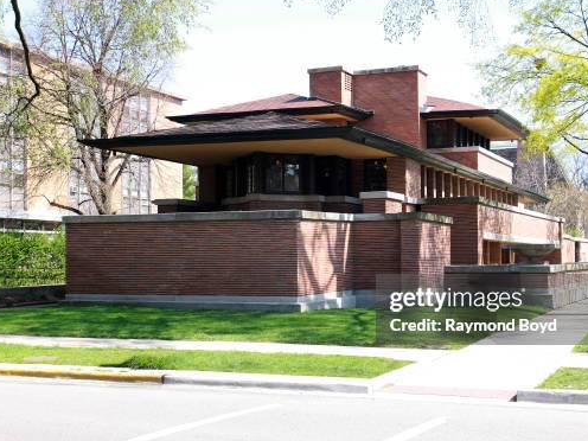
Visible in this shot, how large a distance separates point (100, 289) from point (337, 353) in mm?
10974

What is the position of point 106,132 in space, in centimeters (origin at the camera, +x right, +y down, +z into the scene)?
(-885, -416, 3957)

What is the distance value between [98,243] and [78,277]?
121 centimetres

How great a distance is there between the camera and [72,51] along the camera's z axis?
1540 inches

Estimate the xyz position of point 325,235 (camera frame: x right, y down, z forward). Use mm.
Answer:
(863, 407, 22922)

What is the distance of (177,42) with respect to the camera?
98.3 feet

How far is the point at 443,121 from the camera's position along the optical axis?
3798cm

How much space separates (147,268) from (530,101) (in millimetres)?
17767

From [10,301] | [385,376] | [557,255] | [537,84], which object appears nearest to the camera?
[385,376]

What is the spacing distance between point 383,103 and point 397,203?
9436mm

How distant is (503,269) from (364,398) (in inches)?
541

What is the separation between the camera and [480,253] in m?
30.2

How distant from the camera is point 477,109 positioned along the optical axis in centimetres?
3665

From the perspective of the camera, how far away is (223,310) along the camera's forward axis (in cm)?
2203

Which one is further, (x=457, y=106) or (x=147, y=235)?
(x=457, y=106)

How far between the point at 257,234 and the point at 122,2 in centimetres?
782

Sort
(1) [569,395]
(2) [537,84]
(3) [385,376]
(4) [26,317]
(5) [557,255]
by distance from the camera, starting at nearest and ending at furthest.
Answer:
(1) [569,395], (3) [385,376], (4) [26,317], (2) [537,84], (5) [557,255]

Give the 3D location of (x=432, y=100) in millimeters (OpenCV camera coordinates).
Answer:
(6639, -5784, 40092)

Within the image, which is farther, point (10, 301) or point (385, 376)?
point (10, 301)

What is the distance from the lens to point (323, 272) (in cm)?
2274

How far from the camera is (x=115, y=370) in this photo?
13223mm

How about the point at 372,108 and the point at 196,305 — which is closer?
the point at 196,305

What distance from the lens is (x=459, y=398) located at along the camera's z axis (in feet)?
36.3
